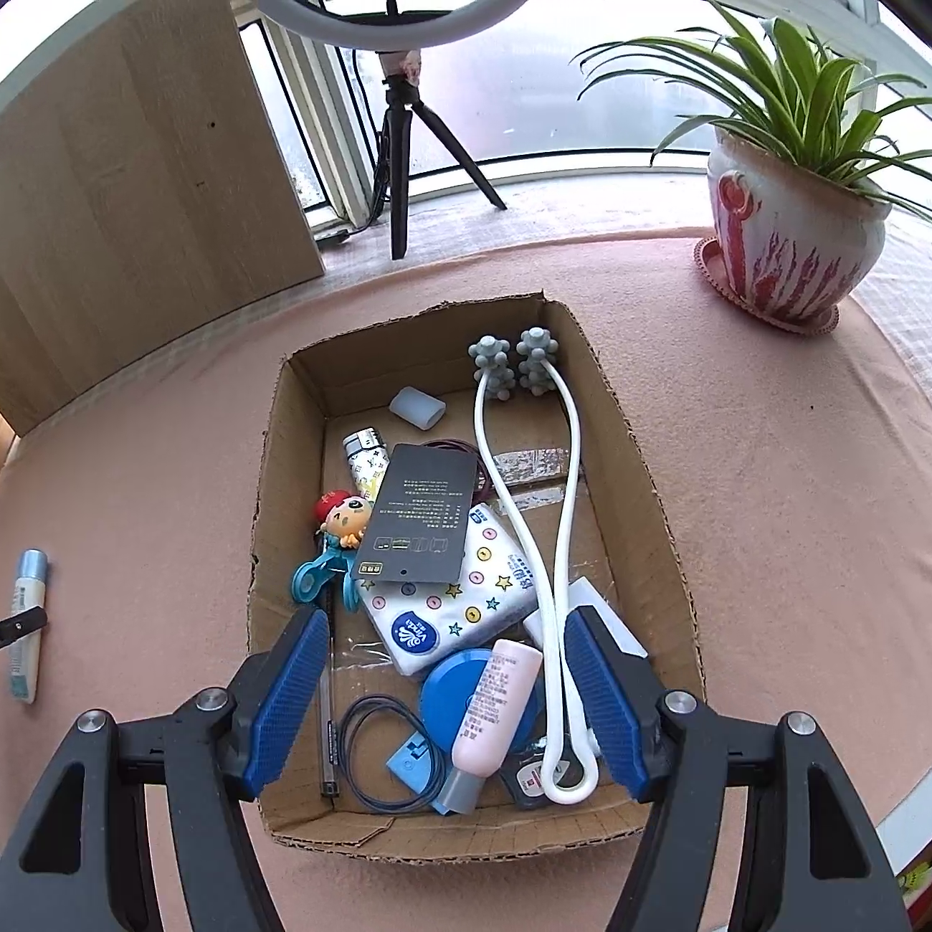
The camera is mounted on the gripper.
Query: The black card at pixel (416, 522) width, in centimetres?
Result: 4.7
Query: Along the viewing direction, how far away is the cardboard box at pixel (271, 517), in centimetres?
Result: 19.9
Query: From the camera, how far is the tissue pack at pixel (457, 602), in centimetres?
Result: 18.4
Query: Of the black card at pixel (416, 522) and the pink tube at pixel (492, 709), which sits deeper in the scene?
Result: black card
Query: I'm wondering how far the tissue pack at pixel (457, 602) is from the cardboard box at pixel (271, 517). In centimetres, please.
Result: 9.6
